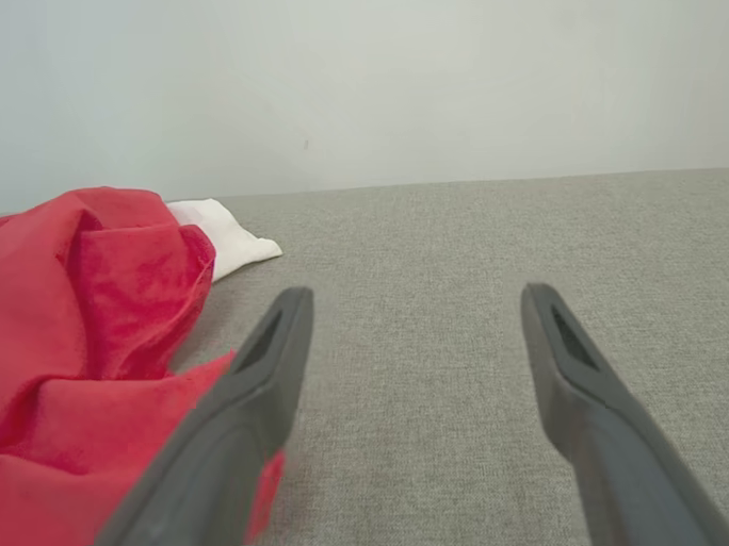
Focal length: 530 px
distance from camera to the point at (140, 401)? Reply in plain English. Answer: From the viewpoint of this photo, the point at (140, 401) is 20.6 cm away.
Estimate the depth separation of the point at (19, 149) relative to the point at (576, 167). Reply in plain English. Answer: The additional distance from the camera to the point at (19, 149), beyond the point at (576, 167), is 8.8 cm.
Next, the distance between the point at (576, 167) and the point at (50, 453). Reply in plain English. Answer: The real-world distance between the point at (576, 167) and the point at (50, 453) is approximately 55.5 cm.
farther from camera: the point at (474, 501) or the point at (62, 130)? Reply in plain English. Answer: Of the point at (474, 501) and the point at (62, 130), the more distant from the viewpoint is the point at (62, 130).
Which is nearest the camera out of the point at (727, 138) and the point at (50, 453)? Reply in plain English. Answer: Between the point at (727, 138) and the point at (50, 453), the lens is nearest to the point at (50, 453).
